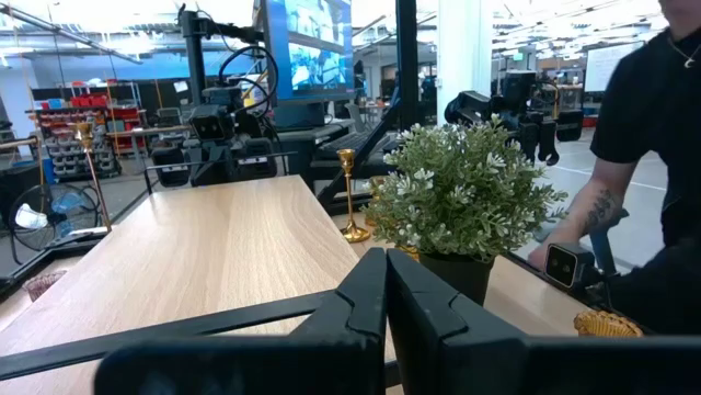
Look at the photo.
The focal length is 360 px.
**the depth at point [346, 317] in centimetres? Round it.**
6

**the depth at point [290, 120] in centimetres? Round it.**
169

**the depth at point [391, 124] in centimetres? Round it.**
81

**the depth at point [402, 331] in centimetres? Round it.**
8

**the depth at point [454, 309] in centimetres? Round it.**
7

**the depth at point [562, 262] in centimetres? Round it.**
38

